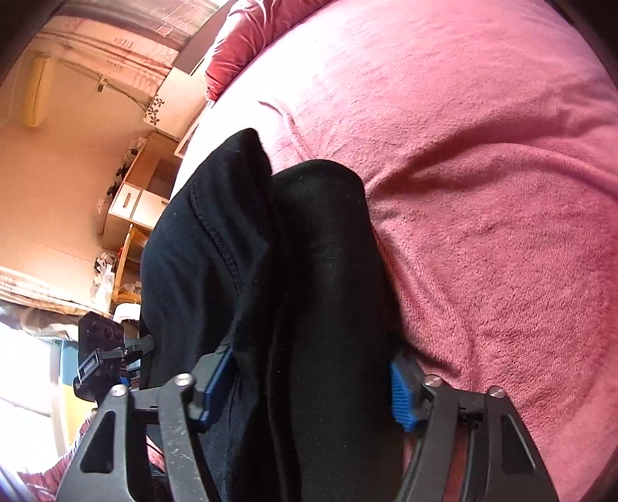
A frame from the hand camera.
Query: What's the depth to pixel x=338, y=366? No need to be exact. Say it as you would aloud.
Result: nine centimetres
Query: What's the depth to pixel x=168, y=397? No need to be exact. Say it as you would aloud.
Result: six centimetres
Query: Do you think pixel x=329, y=409 or pixel x=418, y=133 is closer to the camera?
Result: pixel x=329, y=409
Query: Tell me how far it is between pixel x=418, y=133 and pixel x=168, y=397. No need to be exact. Say it as you would aloud.
Result: seventeen centimetres
Query: How far does the camera sit from pixel x=453, y=315? No need to be exact. Say it as you would aloud.
Result: eight centimetres
Query: Estimate the distance between the camera and pixel x=313, y=451. No need to be exact. Say it as you would aloud.
Result: eight centimetres
